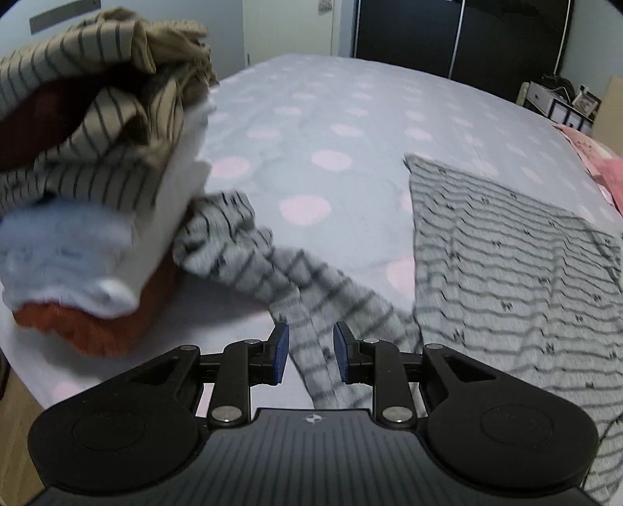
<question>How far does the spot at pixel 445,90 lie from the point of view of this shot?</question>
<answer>Estimated at 100.5 centimeters.</answer>
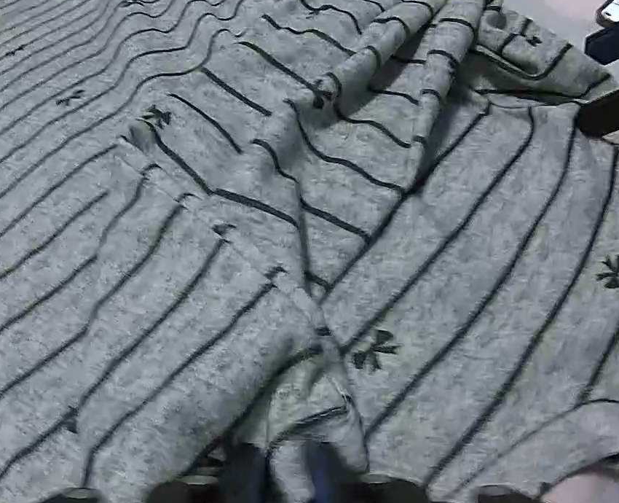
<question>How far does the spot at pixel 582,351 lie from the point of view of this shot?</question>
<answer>Estimated at 17.9 centimeters.</answer>
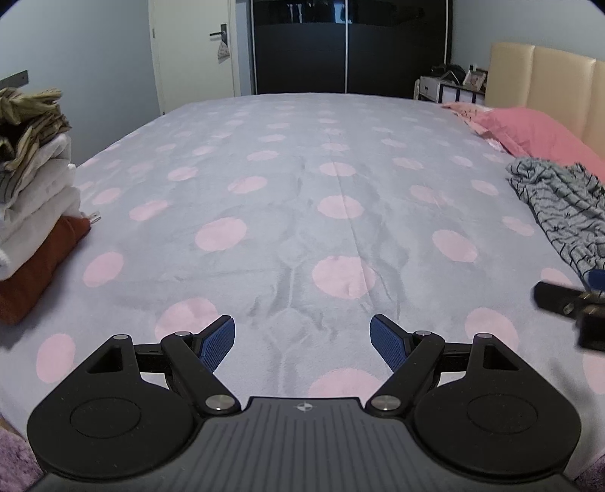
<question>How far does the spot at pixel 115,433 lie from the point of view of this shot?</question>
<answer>Estimated at 4.2 centimeters.</answer>
